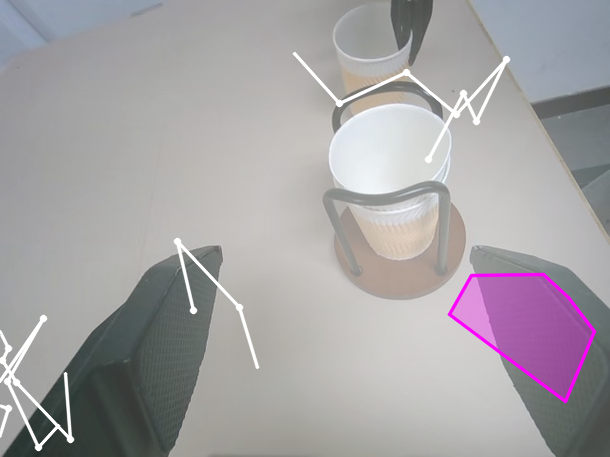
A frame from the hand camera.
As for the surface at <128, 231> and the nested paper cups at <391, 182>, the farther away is the surface at <128, 231>.
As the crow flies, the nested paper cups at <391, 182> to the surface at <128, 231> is 28 cm.
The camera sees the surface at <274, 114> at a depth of 41 cm.
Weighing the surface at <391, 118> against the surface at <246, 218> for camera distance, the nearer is the surface at <391, 118>.
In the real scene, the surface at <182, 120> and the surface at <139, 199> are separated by 11 cm, point to point.
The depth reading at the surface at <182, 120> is 45 cm.
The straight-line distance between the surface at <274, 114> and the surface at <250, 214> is 13 cm.
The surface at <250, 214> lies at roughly 36 cm from the camera.
